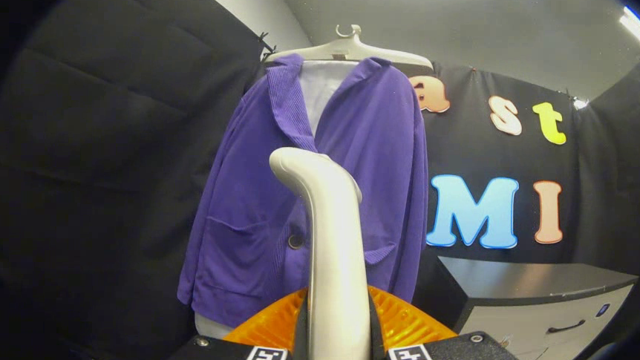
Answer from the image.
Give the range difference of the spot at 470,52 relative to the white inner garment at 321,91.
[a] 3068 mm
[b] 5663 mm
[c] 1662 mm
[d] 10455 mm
c
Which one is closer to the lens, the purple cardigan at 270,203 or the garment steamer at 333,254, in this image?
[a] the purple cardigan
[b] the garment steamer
b
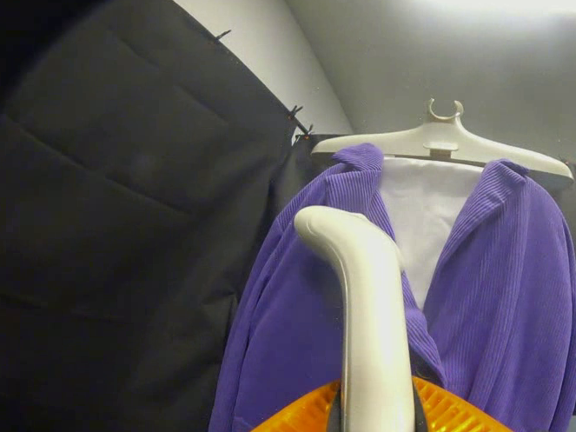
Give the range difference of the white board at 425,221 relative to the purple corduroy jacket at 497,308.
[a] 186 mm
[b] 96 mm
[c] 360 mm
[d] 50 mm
b
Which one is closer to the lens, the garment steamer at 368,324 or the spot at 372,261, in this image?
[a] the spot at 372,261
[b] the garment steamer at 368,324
b
